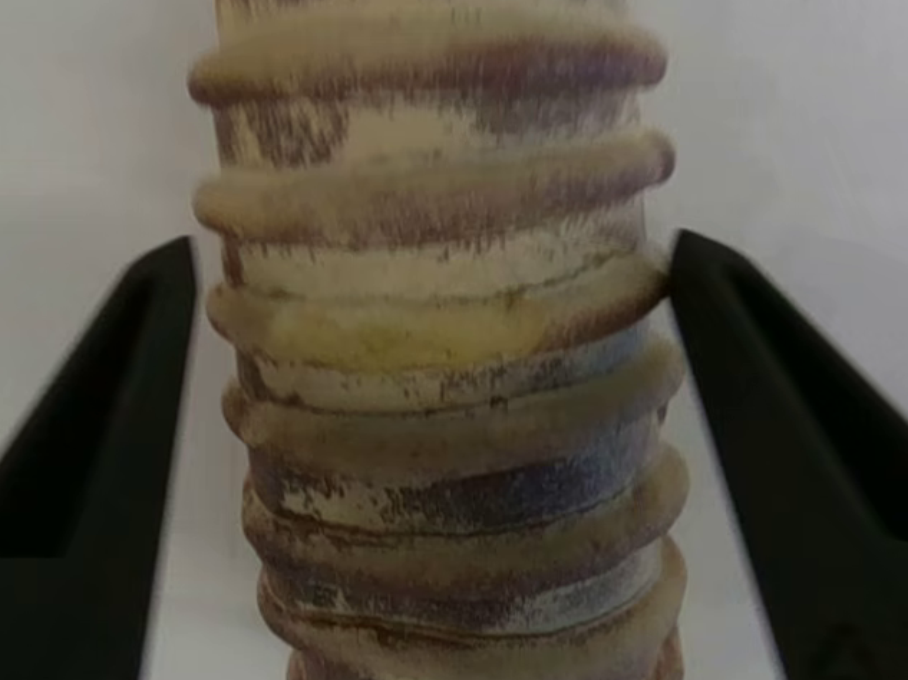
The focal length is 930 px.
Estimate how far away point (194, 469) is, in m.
0.176
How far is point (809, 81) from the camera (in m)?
0.142
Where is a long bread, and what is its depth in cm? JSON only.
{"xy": [438, 352], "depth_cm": 10.8}
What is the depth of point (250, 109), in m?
0.110
